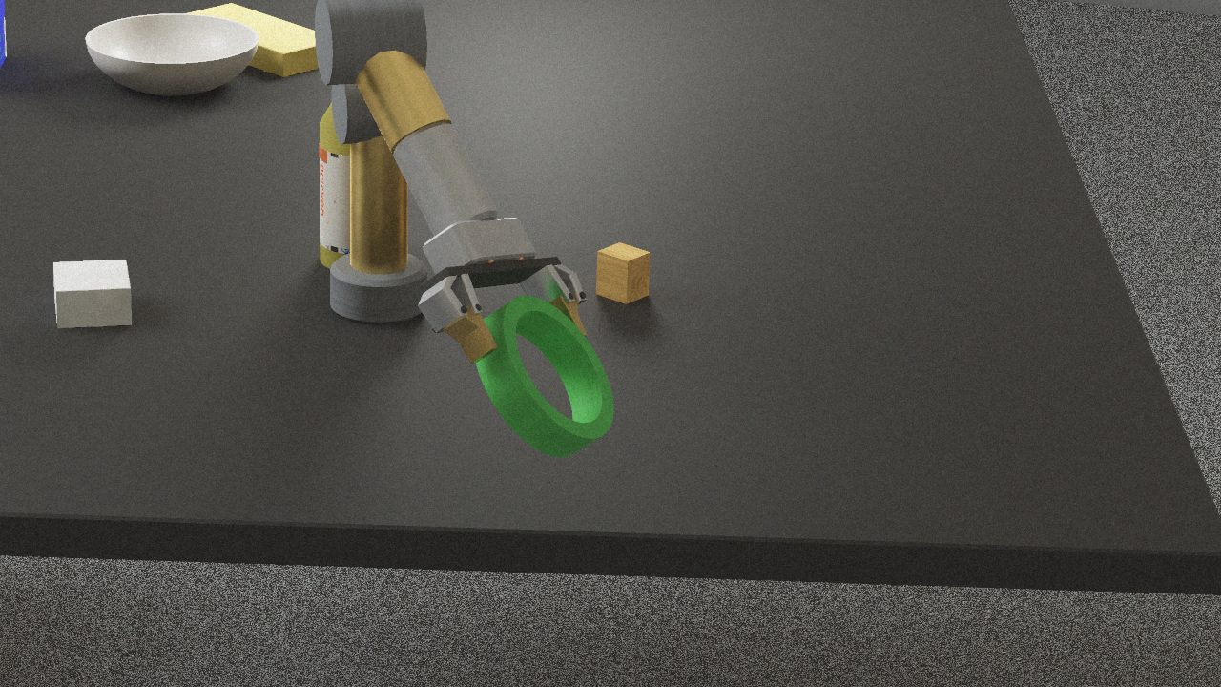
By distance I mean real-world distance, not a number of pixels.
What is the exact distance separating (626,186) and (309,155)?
0.270 m

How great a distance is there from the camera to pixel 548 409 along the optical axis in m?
1.776

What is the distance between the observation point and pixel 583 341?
185.0 centimetres

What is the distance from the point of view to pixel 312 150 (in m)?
2.555

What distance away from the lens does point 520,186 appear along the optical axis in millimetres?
2487

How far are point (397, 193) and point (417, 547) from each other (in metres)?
0.366

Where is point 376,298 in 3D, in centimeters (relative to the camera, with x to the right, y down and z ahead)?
(-16.8, -3.3, 218.8)

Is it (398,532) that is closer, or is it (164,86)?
(398,532)

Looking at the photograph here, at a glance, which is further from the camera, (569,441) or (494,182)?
(494,182)

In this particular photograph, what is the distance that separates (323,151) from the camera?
227.2 cm

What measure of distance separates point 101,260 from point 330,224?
0.176m

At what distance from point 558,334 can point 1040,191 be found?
0.786m

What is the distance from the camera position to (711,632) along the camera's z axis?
134.02 inches

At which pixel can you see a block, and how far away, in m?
(623, 273), 2.247 m

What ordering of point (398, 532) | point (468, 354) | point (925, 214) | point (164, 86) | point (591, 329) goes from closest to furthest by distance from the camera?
point (468, 354) < point (398, 532) < point (591, 329) < point (925, 214) < point (164, 86)

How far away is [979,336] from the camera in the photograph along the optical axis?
2218mm

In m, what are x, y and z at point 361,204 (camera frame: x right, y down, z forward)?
(-0.178, -0.099, 2.180)

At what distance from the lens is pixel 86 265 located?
7.253ft
